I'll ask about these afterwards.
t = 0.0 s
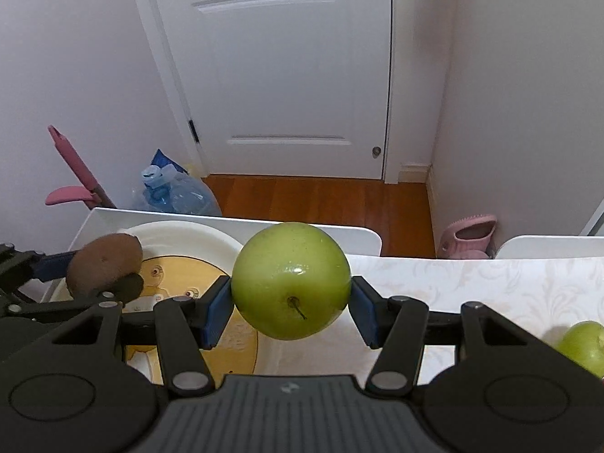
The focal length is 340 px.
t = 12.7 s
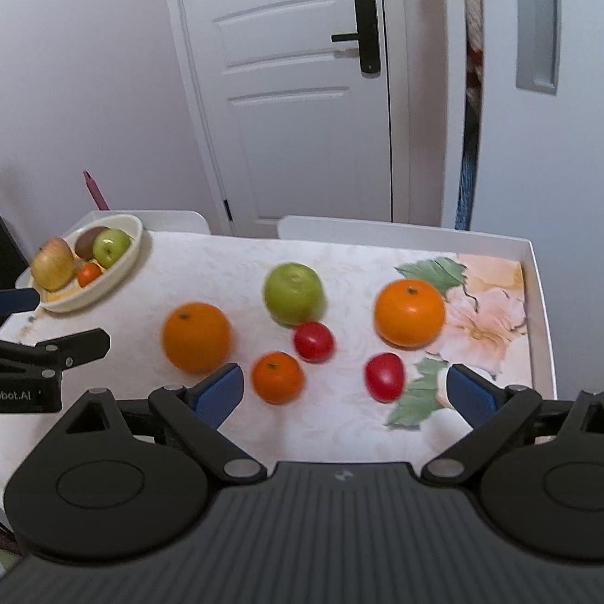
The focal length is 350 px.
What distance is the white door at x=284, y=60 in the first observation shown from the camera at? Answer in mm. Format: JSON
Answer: {"estimate_mm": 1048}
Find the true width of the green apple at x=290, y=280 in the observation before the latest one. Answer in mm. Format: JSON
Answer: {"estimate_mm": 46}
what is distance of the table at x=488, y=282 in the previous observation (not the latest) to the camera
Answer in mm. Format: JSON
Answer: {"estimate_mm": 239}
